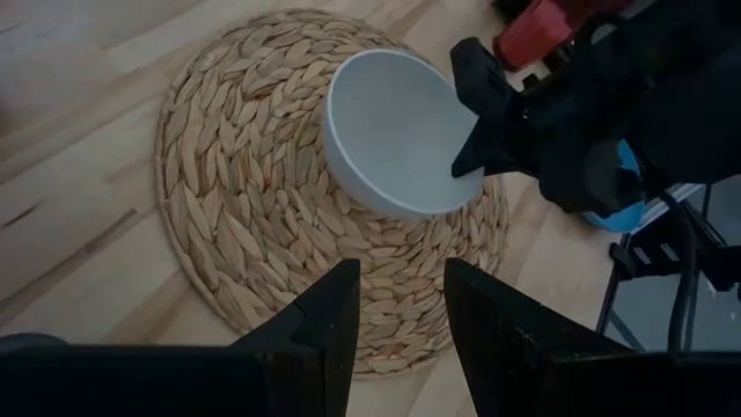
The bowl at column 394, row 132 closer than 580 millimetres to the fingertips? Yes or no? yes
